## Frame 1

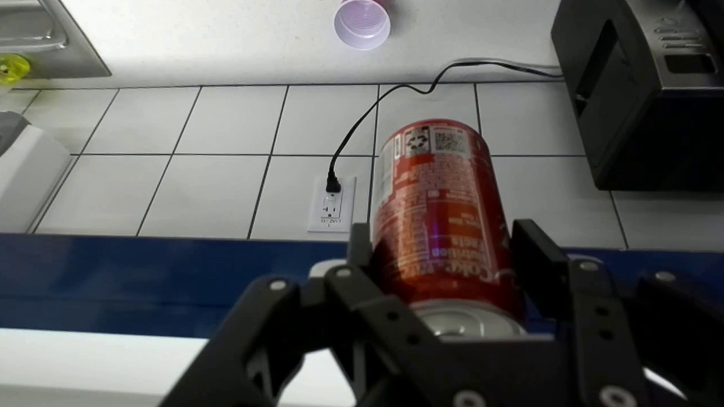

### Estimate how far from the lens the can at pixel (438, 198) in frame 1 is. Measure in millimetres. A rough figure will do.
Estimated at 152 mm.

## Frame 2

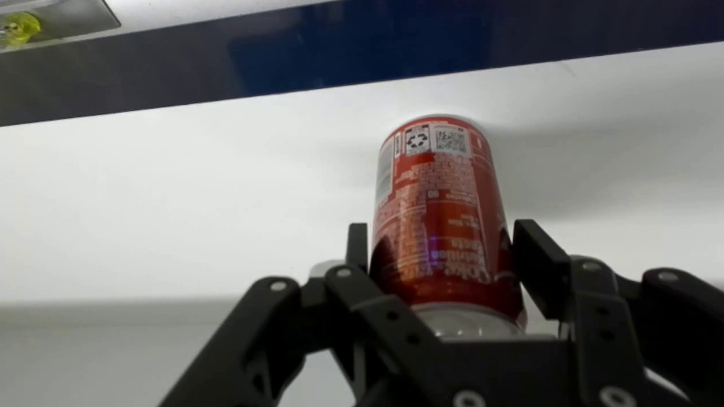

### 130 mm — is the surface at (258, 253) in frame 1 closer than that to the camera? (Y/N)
N

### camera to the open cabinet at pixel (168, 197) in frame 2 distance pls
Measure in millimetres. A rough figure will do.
Depth: 268 mm.

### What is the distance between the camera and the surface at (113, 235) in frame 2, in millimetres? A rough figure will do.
Looks like 315 mm.

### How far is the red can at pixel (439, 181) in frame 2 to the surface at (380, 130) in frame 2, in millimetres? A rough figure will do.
58 mm or so.

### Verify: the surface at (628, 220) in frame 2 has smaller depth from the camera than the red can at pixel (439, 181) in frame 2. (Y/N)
N

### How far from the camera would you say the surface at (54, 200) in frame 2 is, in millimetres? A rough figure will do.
About 277 mm from the camera.

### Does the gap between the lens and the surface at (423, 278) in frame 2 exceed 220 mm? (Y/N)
N

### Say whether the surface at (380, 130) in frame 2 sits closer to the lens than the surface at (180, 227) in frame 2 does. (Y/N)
Y

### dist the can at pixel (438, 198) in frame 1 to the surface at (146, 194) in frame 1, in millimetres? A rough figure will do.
I get 762 mm.

